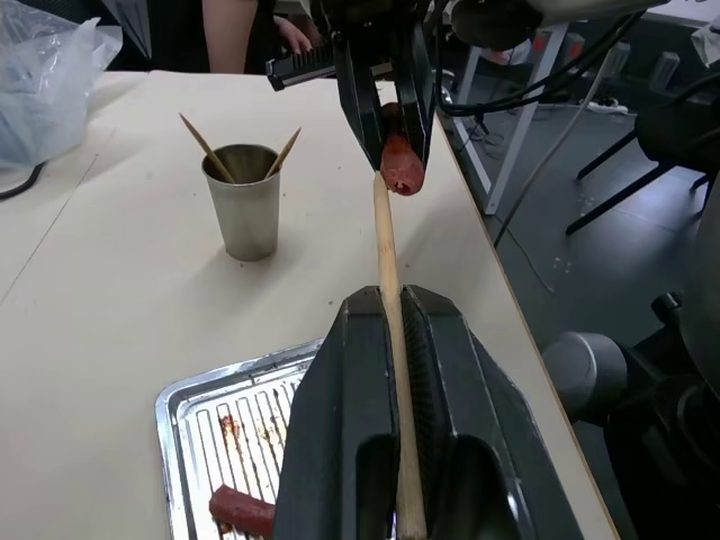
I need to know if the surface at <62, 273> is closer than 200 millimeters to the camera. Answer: no
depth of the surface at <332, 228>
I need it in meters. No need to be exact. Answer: 0.42 meters
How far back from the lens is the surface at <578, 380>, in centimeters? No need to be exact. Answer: 47 centimeters
